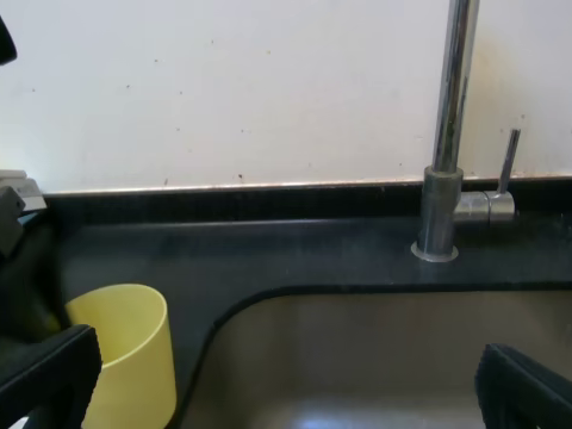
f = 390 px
Would you say the faucet is left or right of the gripper?
right
Lateral offset, tool tip to the yellow cup? Report lengths in centimeters.
11.3 left
how far till the fingertips are even with the faucet
Report lengths in centimeters.
27.9
How much does the wrist need to advance for the fingertips to be even with the yellow cup? Report lengths in centimeters.
12.7
